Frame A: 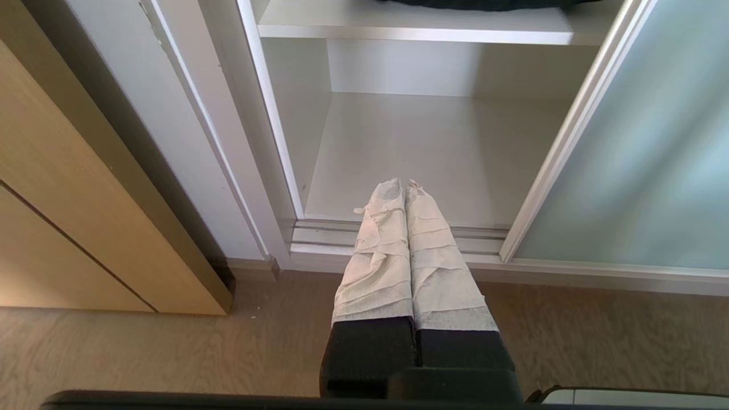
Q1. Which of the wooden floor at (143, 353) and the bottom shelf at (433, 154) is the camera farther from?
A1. bottom shelf

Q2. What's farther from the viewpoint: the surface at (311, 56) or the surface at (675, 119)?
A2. surface at (311, 56)

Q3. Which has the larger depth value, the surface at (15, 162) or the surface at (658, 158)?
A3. surface at (658, 158)

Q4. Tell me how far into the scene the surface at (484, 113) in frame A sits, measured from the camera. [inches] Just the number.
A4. 45.4

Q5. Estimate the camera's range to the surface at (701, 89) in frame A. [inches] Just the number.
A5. 18.4

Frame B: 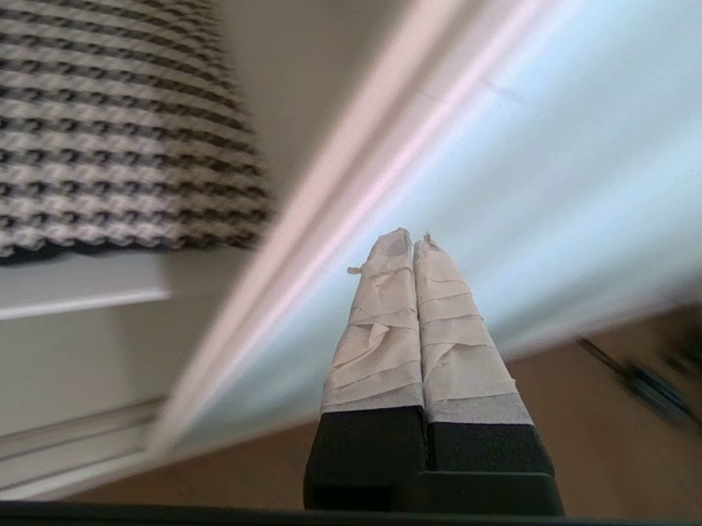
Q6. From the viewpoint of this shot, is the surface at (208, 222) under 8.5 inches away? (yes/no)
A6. No.

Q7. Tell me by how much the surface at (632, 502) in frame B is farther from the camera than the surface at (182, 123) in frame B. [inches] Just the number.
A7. 36.2

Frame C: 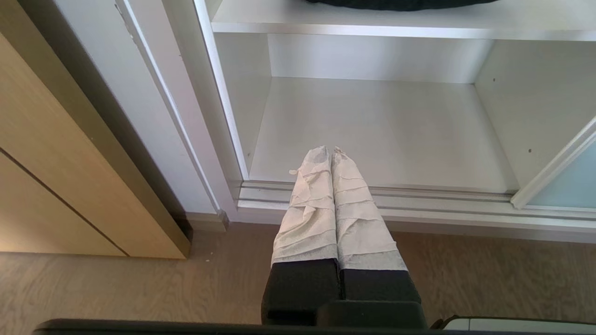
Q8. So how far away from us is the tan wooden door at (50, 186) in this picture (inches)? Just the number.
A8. 23.0

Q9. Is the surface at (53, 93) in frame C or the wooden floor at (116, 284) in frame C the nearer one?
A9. surface at (53, 93) in frame C

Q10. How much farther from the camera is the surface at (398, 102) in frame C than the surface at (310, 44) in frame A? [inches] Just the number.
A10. 10.3

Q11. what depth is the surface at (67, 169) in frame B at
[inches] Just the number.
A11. 13.9

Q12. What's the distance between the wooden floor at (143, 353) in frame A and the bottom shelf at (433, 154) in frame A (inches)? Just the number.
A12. 34.3

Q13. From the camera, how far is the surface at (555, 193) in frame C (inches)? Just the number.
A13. 30.5

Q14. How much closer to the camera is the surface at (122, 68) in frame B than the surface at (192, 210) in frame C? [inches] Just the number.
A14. 17.7

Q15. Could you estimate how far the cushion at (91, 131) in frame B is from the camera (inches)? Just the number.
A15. 14.4

